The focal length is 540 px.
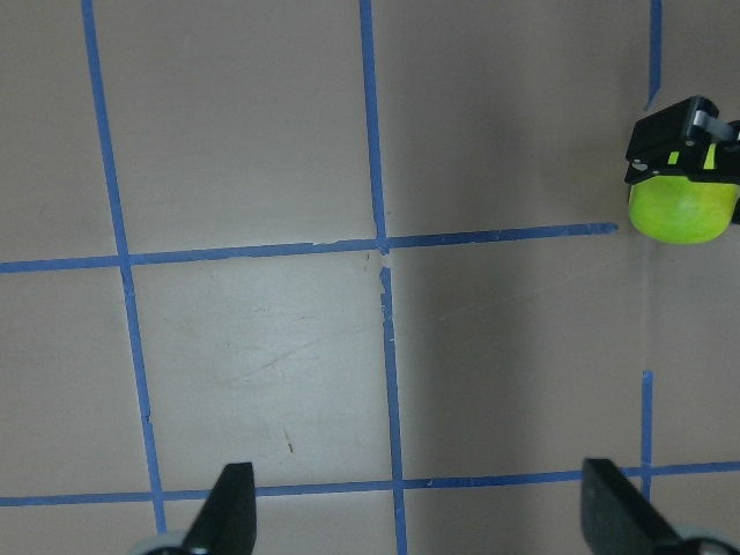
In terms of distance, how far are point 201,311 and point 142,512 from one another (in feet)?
0.72

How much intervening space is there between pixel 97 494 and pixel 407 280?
377 mm

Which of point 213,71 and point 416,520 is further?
point 416,520

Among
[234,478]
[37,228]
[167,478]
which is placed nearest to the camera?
[234,478]

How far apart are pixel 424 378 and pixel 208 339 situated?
0.678 ft

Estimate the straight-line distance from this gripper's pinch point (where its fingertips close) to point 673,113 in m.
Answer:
0.30

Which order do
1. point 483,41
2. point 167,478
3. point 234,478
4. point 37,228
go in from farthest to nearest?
point 167,478, point 37,228, point 483,41, point 234,478

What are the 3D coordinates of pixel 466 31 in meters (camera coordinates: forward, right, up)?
(0.452, 0.079, 0.209)

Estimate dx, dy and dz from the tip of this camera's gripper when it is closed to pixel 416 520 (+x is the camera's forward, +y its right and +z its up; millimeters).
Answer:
(371, 31, -181)

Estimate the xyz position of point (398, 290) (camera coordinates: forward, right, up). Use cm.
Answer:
(49.2, 2.3, -1.0)

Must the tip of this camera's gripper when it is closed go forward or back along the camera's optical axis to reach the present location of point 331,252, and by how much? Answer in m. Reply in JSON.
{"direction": "forward", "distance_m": 0.327}

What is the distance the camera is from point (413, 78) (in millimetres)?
460

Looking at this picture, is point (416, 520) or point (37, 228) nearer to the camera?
point (37, 228)

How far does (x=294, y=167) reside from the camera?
47.5 centimetres

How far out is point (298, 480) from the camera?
527 millimetres

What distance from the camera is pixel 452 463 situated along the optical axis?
52.0 cm

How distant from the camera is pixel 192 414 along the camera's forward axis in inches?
20.38

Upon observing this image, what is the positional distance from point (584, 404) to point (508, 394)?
0.237 ft

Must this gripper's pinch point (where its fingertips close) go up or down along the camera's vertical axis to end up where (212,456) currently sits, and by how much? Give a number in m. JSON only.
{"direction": "down", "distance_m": 0.115}

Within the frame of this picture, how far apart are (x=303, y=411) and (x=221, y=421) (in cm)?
8.1

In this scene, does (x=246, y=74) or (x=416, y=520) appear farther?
(x=416, y=520)

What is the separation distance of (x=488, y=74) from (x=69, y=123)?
0.37 m

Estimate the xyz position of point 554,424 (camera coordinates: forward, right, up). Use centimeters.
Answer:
(51.0, 17.2, -13.8)

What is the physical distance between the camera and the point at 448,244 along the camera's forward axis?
0.48m

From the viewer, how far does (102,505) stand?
53.7cm

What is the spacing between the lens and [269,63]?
0.46 metres

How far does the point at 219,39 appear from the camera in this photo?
18.05 inches
